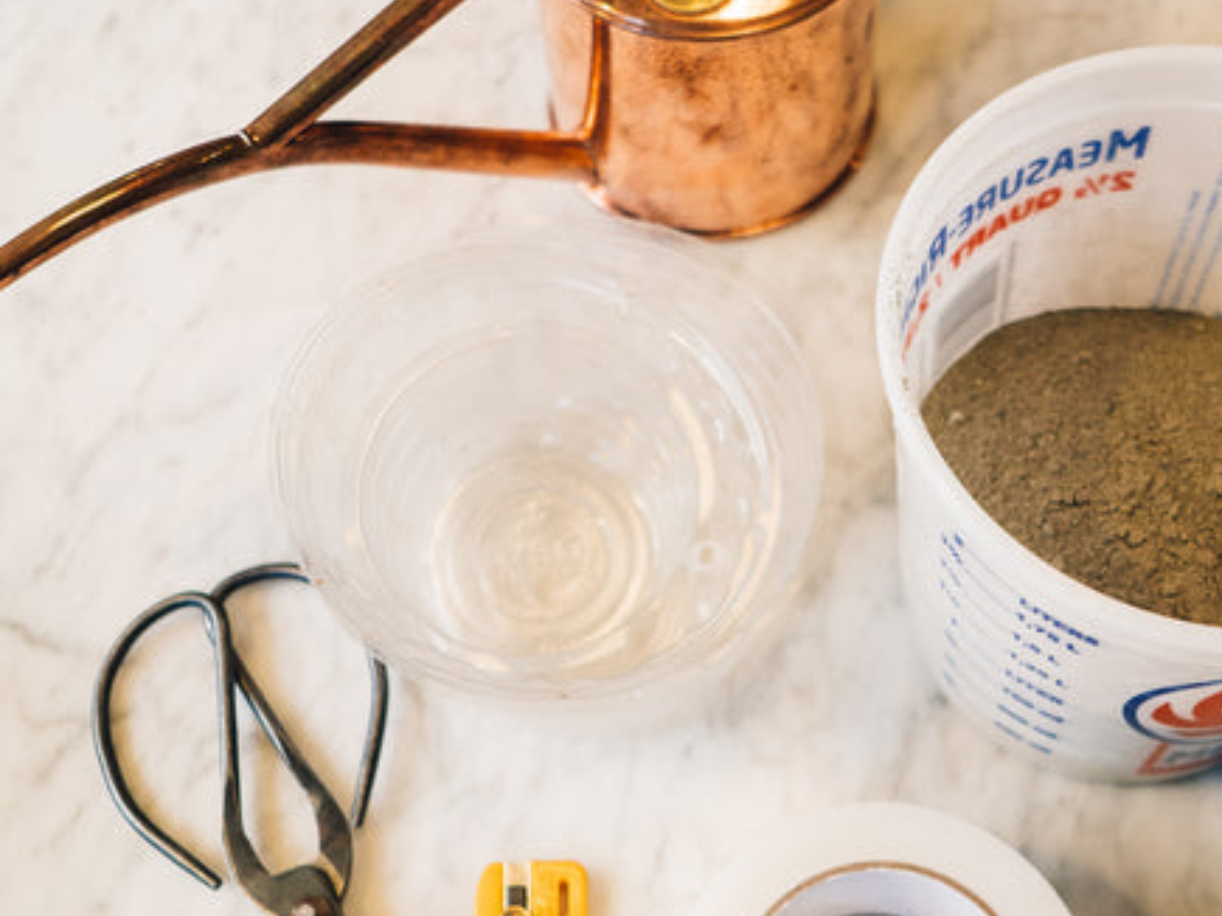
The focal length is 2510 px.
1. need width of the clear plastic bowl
Looks like 14 centimeters.
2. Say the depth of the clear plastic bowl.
Around 70 centimeters.
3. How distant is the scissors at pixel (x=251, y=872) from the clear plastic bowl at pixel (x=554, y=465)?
Estimated: 14 centimeters.
